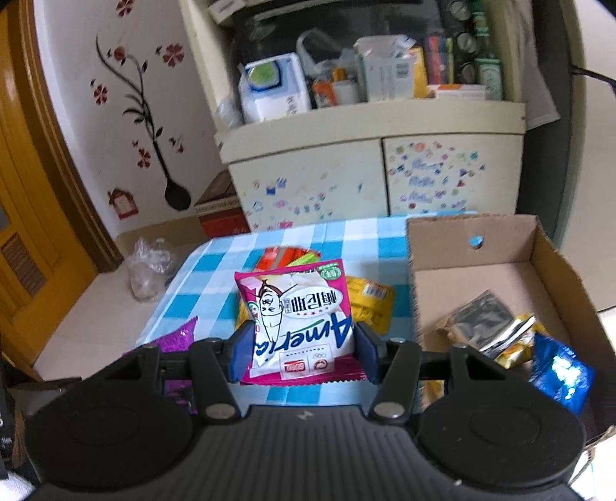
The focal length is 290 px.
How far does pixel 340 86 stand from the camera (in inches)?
15.53

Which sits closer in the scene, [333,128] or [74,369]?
[333,128]

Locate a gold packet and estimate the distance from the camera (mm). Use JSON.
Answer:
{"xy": [516, 347], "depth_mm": 195}

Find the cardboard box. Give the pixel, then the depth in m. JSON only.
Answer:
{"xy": [546, 251], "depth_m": 0.266}

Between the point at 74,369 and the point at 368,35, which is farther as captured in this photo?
the point at 74,369

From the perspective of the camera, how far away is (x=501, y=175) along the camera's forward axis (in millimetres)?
408

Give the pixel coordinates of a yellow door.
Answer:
[23, 246]

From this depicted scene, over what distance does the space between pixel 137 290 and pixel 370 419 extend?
1.05 m

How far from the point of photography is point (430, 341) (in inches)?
10.61

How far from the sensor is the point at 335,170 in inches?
18.07

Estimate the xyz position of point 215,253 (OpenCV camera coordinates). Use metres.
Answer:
(-0.171, -0.012, 0.534)

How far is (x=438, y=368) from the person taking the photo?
0.271 ft

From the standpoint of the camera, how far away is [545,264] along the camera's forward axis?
0.27 metres

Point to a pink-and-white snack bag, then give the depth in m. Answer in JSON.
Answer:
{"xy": [300, 320], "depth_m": 0.134}

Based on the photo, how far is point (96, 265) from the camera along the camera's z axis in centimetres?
117.9

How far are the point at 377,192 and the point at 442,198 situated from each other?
0.12 m

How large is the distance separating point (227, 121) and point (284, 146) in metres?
0.11

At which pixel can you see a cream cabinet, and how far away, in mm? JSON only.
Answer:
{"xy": [377, 169], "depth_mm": 447}

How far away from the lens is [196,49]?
359 millimetres

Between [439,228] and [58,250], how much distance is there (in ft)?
4.85

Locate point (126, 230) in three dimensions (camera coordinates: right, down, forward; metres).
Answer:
(-0.878, -0.146, 1.218)

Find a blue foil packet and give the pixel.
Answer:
(558,370)

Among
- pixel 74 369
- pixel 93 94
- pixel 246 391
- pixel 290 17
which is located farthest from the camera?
pixel 93 94
